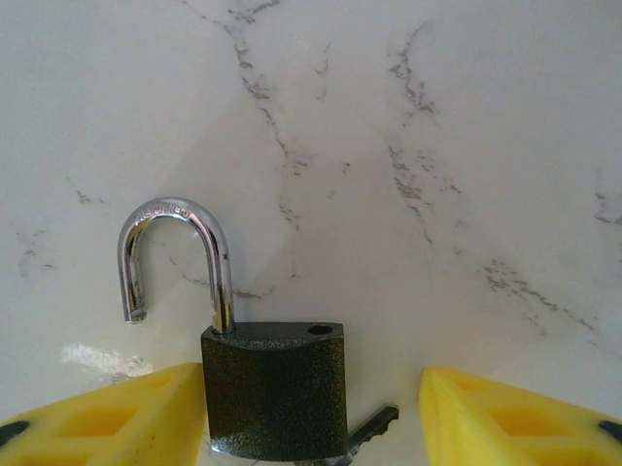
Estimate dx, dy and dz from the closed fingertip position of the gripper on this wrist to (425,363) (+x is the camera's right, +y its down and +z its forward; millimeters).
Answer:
(27, -5, 0)

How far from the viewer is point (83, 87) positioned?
3.37 inches

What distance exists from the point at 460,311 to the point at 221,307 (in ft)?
0.18

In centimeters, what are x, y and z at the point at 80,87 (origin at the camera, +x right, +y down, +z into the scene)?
(-5.2, -3.4, 8.6)

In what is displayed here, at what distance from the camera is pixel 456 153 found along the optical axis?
0.09m

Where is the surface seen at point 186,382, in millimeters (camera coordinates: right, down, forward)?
(-26, 31, 80)

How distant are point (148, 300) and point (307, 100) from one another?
6.0cm

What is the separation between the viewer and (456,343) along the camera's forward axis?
0.303 feet

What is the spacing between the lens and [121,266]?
90 millimetres

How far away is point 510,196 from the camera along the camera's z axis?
8.7 centimetres

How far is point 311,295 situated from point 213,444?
0.04m

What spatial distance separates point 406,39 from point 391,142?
0.073ft

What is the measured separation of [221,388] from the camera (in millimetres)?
83

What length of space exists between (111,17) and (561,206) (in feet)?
0.36

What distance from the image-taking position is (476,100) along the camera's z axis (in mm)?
84

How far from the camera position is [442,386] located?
78 mm

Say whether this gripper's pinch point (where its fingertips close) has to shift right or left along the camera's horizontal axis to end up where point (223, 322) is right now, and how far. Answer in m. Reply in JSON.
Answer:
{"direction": "left", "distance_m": 0.020}

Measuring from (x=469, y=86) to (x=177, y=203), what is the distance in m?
0.07

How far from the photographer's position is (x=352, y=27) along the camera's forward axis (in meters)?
0.08

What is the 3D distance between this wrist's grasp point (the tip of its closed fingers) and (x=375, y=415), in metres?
0.02

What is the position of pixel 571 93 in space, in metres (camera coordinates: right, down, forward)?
(0.058, -0.032, 0.084)
